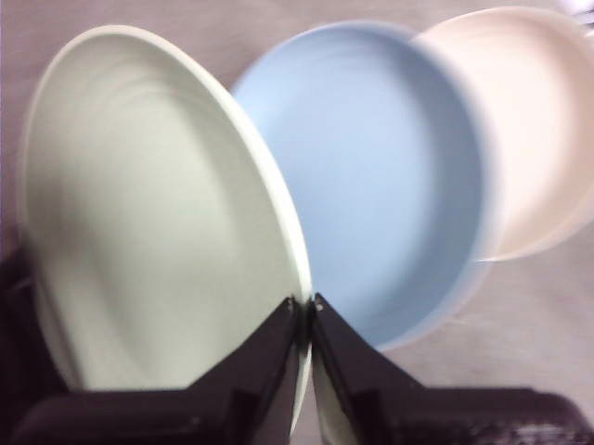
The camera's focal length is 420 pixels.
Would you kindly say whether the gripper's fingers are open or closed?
The gripper's fingers are closed together at the rim of the pale green dish.

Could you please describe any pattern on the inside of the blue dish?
Plain, with no pattern

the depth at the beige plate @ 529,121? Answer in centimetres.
About 34.3 cm

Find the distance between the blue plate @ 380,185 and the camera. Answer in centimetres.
About 26.3 cm

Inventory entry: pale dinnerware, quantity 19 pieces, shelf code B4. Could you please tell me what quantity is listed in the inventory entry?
The listed quantity is 19 pieces.

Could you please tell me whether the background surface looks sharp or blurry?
Blurry

